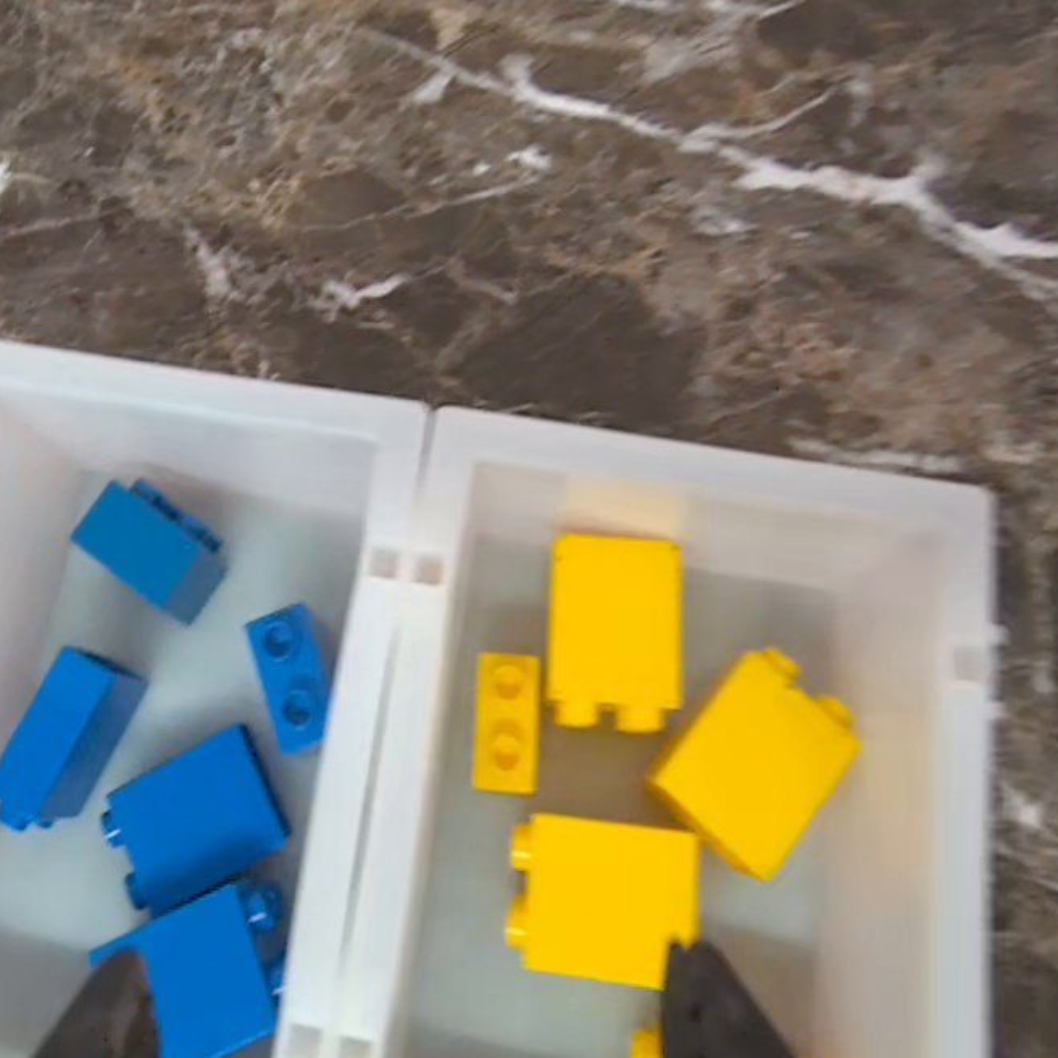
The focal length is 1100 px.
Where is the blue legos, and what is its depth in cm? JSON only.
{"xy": [195, 812], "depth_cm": 28.3}
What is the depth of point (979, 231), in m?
0.332
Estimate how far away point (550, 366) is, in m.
0.331
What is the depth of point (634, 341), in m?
0.331
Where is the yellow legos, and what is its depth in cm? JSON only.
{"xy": [607, 892], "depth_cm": 25.2}
